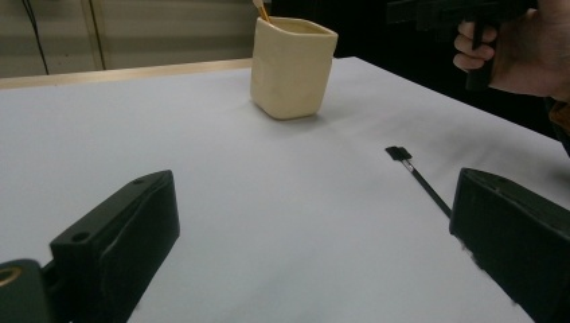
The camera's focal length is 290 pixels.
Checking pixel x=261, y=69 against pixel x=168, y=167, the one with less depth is pixel x=168, y=167.
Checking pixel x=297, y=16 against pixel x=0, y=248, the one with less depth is pixel x=0, y=248.
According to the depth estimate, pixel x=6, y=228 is 195 mm from the camera.
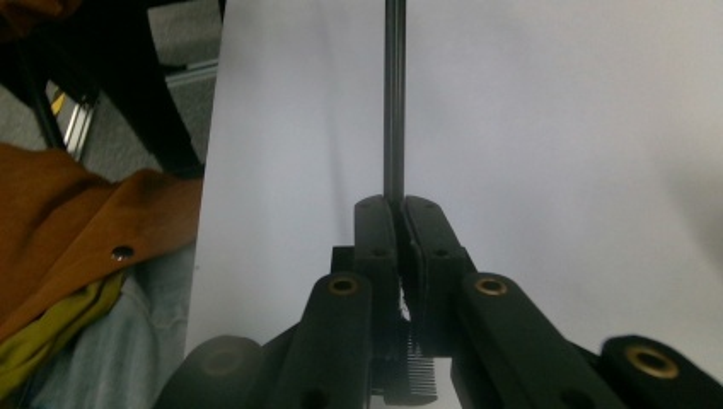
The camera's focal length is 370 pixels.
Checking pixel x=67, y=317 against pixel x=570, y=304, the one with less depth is pixel x=570, y=304.
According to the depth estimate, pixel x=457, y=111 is 255 mm from the camera.
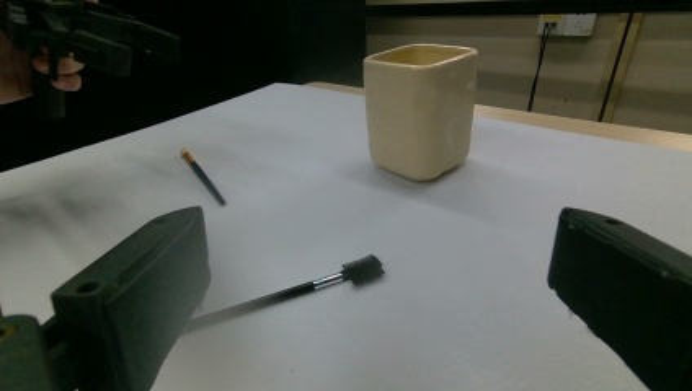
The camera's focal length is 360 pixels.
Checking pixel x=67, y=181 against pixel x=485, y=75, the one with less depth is pixel x=67, y=181.
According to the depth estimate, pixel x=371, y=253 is 263 mm from the camera.
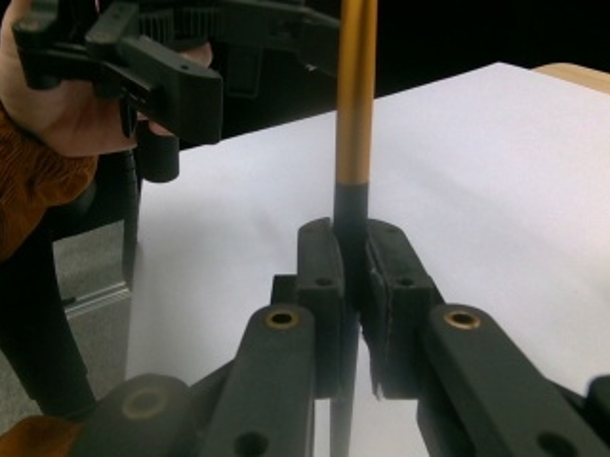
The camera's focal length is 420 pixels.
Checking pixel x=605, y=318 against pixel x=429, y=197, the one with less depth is pixel x=605, y=318.
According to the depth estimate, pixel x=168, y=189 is 444 mm from the camera.
